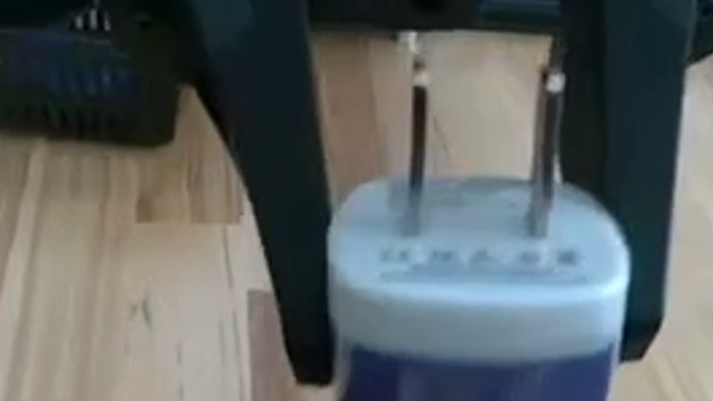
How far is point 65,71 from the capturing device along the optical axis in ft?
1.242

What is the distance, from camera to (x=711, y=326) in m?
0.358

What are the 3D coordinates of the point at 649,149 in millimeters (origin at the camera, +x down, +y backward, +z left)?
(-6, -95, -33)

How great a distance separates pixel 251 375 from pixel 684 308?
0.619ft

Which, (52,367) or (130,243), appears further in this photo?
(130,243)

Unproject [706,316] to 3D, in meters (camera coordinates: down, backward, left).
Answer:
(0.050, -0.362, -0.152)

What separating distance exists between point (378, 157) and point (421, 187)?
33.2cm

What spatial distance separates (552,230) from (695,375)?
11.23 inches

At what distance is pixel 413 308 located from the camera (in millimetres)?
75

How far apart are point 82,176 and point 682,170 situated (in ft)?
0.963

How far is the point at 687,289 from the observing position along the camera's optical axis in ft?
1.231

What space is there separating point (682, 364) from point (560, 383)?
11.45 inches

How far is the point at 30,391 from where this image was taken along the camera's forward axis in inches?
11.82

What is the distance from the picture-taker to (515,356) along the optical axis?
7.5 cm

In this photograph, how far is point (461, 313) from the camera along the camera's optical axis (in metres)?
0.074

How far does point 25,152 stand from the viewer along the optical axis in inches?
15.66

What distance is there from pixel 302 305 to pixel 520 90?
0.419 m

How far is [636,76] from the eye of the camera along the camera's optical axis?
9.8 cm

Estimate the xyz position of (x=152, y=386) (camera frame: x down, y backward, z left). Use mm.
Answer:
(65, -307, 70)
